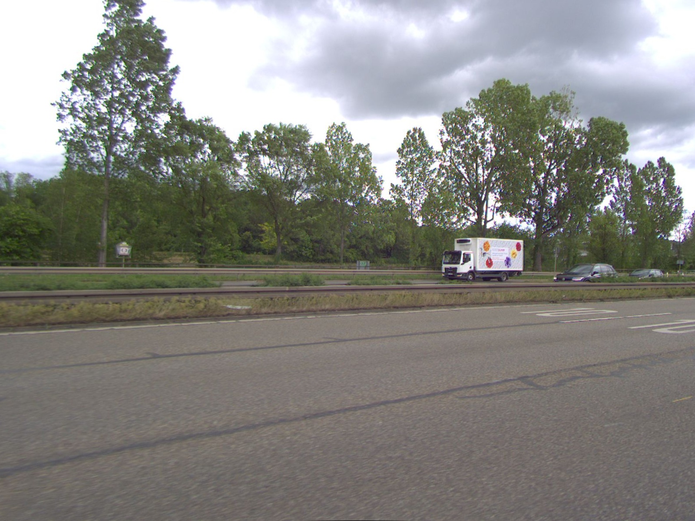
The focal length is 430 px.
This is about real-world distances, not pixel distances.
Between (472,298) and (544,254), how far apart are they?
47.3 m

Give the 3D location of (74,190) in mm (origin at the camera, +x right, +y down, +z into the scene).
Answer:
(-21631, -5311, 34647)

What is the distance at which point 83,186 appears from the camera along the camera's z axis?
3023 cm

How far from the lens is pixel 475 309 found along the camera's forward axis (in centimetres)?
1270

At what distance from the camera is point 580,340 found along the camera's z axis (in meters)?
7.88

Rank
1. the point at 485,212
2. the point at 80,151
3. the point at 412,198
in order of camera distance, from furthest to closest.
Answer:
the point at 485,212 > the point at 412,198 > the point at 80,151

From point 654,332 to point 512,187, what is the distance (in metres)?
41.8

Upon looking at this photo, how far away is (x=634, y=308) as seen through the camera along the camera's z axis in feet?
45.9

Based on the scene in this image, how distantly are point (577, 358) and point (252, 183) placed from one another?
30.6 m

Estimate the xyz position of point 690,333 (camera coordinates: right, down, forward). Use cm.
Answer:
(740, 152, 899)

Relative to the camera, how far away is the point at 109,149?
2982cm

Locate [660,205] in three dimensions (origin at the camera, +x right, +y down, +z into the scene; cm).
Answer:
(5263, -895, 7023)

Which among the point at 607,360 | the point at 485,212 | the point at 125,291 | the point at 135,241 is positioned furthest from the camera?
the point at 485,212

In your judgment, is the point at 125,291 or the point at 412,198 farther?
the point at 412,198

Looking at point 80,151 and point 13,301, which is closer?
point 13,301

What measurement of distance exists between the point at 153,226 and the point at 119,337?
2742 cm

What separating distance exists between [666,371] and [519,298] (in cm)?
1052

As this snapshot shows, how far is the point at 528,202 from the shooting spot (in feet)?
187

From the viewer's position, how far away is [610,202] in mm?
70150

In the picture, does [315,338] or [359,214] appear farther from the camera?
[359,214]

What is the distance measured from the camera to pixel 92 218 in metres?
36.1

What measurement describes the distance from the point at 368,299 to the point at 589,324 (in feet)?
19.3

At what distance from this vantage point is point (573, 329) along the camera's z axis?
30.1ft
